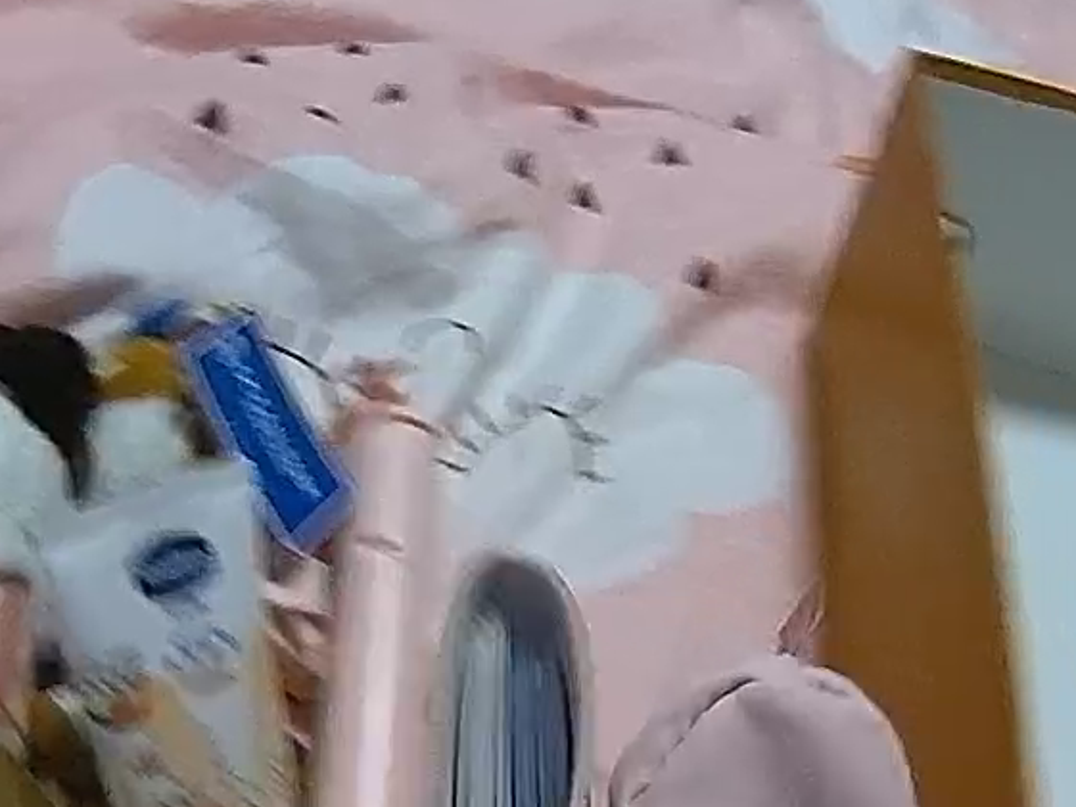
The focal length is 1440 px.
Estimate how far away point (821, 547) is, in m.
0.429
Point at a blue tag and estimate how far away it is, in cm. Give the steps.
Position in the image: (233, 374)
Edge pixels: (205, 325), (329, 537)
Size in the image = √((329 - 205)² + (537 - 325)²) = 246 px
Actual size ≈ 6.3 cm
Depth = focal length × actual size / size in the image = 1440 × 6.3 / 246 = 36.9 cm
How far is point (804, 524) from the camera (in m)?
0.445
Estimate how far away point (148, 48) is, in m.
0.542
